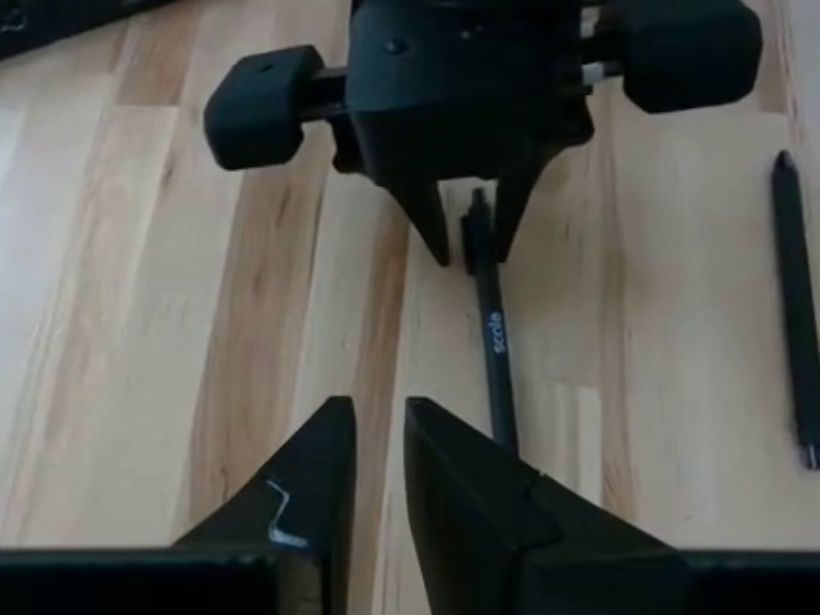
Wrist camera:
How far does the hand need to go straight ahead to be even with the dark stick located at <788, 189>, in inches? ~7.3 inches.
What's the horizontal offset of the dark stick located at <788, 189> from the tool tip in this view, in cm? 19.6 centimetres right.
